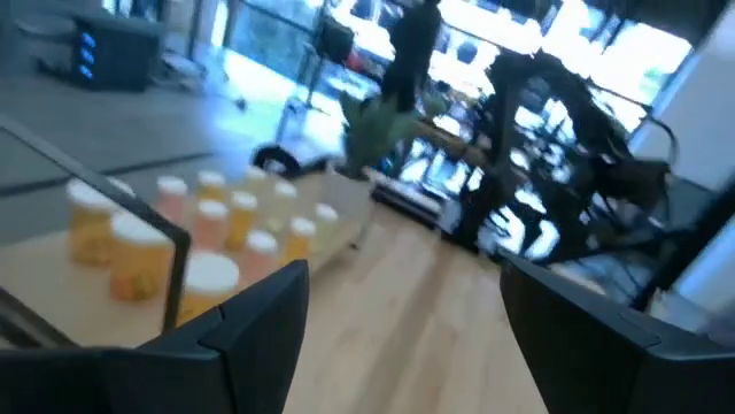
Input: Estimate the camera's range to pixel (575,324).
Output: It's roughly 73 mm from the lens.
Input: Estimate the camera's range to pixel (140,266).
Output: It's roughly 299 mm from the lens.
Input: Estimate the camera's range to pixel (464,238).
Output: It's roughly 785 mm from the lens.
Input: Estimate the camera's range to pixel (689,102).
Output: It's roughly 2495 mm from the lens.
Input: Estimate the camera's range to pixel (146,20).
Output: It's roughly 2689 mm from the lens.
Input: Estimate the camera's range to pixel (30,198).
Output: It's roughly 1589 mm from the lens.
